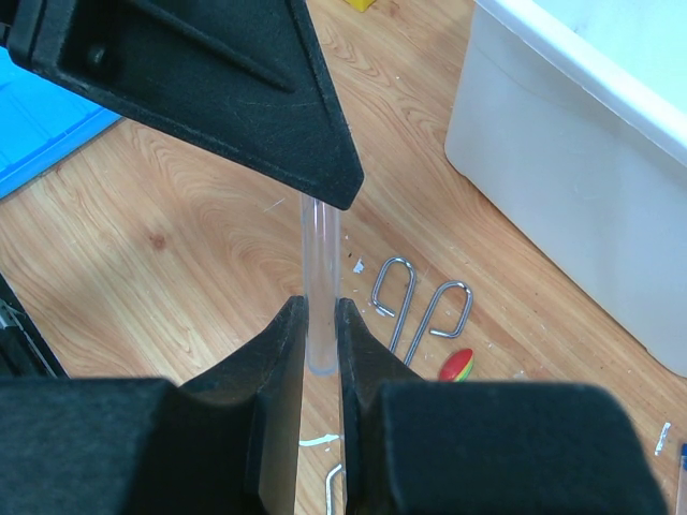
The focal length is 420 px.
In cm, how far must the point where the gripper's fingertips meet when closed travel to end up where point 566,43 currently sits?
17.4

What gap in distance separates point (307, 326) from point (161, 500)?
0.338 ft

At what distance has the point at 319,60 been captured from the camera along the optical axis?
0.350 ft

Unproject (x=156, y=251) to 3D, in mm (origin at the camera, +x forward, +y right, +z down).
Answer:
(356, -158, -3)

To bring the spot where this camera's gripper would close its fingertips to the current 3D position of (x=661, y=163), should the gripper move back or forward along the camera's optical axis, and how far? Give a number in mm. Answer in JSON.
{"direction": "forward", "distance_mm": 54}

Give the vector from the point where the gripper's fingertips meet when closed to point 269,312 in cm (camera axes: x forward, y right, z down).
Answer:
(18.6, -5.0, 2.7)

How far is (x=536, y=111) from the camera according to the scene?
25.1 centimetres

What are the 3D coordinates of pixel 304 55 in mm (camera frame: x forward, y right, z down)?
(106, -9, -51)

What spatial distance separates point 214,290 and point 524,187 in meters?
0.255

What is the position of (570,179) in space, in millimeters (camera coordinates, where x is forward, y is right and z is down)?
(264, 147, -48)

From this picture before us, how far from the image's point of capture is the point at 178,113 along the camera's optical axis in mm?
104

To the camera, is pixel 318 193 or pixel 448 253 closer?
pixel 318 193

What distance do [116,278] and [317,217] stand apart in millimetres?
283

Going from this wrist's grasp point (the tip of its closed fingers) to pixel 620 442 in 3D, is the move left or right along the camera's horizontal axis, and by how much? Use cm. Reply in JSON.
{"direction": "right", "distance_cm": 2.7}

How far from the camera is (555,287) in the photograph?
33.9cm

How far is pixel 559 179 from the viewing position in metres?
0.272

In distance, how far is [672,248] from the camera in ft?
0.765

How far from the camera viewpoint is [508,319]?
330 millimetres

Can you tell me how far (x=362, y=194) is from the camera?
373mm

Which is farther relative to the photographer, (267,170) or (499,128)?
(499,128)

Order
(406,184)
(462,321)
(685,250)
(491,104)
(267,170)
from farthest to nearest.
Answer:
1. (406,184)
2. (462,321)
3. (491,104)
4. (685,250)
5. (267,170)

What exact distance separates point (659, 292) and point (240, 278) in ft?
0.977

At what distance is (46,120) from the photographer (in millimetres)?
399

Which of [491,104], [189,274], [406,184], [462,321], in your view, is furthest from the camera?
[406,184]

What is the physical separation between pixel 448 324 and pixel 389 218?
4.05 inches

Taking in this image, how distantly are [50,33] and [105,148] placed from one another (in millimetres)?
355

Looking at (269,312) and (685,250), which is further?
(269,312)
